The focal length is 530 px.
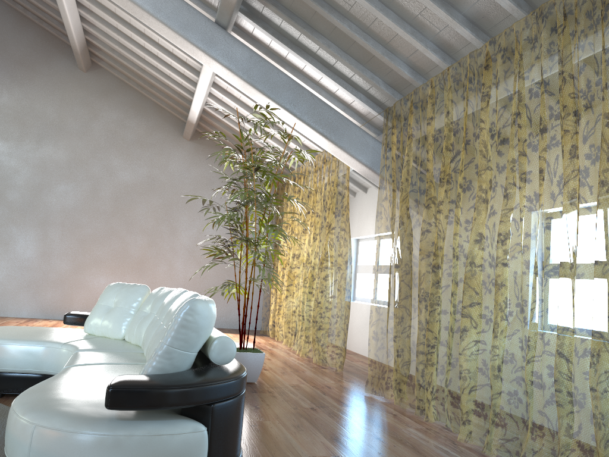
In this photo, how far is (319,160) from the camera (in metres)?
12.9

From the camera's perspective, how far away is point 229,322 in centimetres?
919

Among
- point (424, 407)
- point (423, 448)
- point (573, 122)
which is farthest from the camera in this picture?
point (424, 407)

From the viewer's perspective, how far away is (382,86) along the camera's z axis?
15.8ft

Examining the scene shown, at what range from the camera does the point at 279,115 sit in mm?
5247

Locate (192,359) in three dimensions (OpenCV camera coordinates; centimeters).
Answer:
(-46, 54, 217)

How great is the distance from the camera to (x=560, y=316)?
404 inches

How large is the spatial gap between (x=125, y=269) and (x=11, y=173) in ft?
7.66

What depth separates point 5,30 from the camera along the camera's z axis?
335 inches

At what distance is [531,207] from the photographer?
827 centimetres

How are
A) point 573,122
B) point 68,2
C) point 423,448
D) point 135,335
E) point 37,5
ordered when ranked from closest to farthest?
point 423,448 < point 135,335 < point 68,2 < point 37,5 < point 573,122

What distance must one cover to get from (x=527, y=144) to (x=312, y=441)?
22.9ft

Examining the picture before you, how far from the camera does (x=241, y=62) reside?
16.2ft

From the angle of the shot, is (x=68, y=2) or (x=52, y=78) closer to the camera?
(x=68, y=2)

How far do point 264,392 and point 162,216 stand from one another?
5431 millimetres

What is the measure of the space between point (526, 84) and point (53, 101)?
24.7 feet

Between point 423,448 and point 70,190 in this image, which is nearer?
point 423,448

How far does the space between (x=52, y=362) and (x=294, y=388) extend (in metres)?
1.93

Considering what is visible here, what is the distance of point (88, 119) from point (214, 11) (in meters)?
4.41

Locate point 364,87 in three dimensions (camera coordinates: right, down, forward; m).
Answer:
(0.58, -1.36, 5.09)

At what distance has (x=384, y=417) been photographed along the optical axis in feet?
12.2

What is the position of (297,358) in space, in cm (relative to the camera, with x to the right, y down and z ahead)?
(-8, 154, 625)

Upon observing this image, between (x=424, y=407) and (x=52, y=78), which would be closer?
(x=52, y=78)
